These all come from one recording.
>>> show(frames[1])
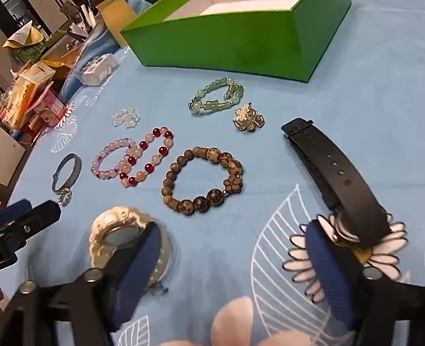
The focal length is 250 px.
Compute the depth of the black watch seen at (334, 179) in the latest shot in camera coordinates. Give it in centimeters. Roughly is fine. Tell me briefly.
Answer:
Estimated at 12 centimeters.
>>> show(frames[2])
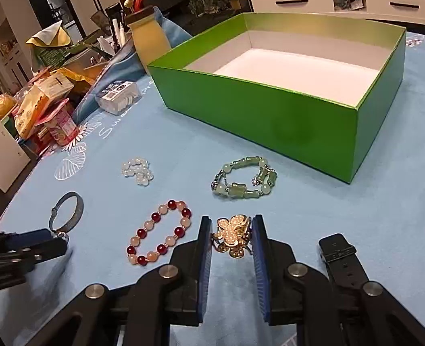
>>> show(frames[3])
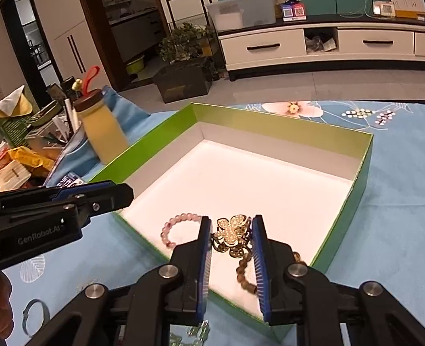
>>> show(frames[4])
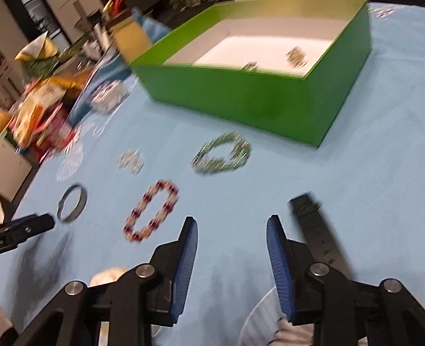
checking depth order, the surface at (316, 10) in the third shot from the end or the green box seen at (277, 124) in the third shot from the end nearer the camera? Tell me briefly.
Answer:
I'd say the green box seen at (277, 124) in the third shot from the end.
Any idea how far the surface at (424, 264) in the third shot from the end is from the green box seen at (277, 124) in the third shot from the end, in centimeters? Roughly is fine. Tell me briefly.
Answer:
Around 16 centimeters, point to point.
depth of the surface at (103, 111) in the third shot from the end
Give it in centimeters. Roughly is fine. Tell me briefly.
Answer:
Its depth is about 43 centimeters.
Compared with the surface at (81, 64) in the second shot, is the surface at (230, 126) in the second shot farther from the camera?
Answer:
no
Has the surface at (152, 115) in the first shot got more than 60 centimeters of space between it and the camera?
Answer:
no
